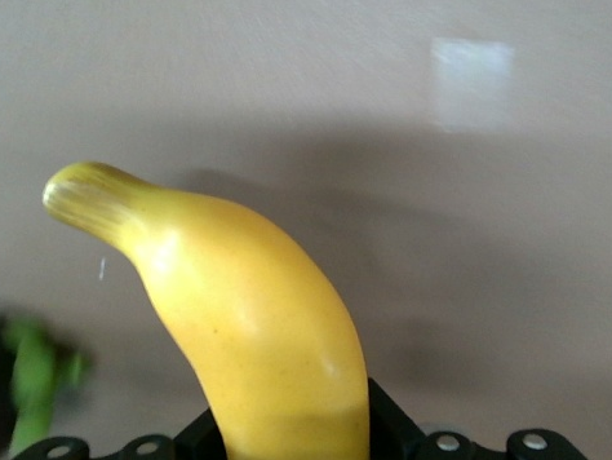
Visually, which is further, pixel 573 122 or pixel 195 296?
pixel 573 122

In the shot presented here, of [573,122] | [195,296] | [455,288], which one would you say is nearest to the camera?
[195,296]

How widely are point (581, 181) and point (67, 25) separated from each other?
191 mm

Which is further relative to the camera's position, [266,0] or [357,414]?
[266,0]

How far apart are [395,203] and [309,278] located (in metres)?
0.07

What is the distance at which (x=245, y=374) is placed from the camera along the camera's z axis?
0.11 meters

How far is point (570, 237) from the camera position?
0.18 m

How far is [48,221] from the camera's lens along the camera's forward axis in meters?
0.20

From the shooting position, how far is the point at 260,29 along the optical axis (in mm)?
171

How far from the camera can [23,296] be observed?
21.0cm

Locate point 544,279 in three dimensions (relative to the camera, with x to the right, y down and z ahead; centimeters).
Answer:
(9.0, 1.9, 18.3)

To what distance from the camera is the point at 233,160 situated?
7.24 inches

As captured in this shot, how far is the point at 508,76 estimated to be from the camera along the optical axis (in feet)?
0.54

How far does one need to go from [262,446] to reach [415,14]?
0.14m

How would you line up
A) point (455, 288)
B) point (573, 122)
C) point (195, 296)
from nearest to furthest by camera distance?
1. point (195, 296)
2. point (573, 122)
3. point (455, 288)

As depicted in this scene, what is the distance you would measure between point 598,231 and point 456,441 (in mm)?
107

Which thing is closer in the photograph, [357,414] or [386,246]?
[357,414]

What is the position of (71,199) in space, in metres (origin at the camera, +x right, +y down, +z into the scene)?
(-0.055, -0.007, 0.122)

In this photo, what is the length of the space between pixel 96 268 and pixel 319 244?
89 millimetres

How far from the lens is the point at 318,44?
17.0 cm

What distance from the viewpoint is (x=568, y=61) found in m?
0.16

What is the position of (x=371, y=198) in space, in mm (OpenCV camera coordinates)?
(24, -12, 182)

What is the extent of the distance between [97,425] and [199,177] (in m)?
0.12
